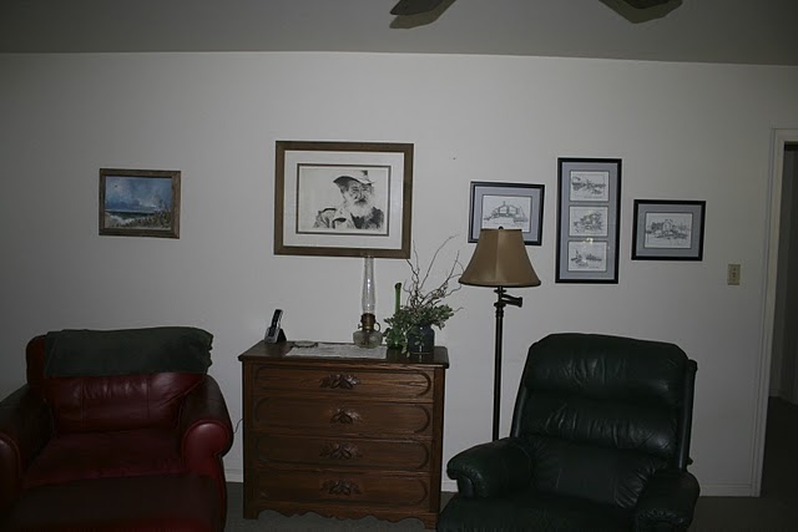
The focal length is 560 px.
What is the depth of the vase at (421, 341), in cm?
292.2
